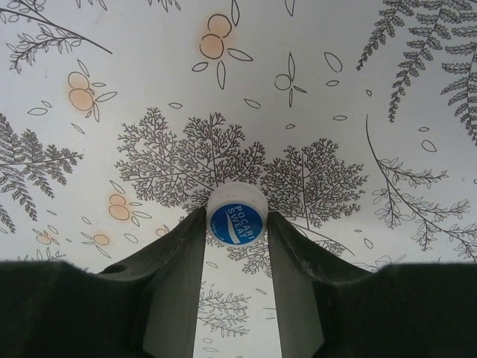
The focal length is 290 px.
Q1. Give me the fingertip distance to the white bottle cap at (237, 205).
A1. 0.6 inches.

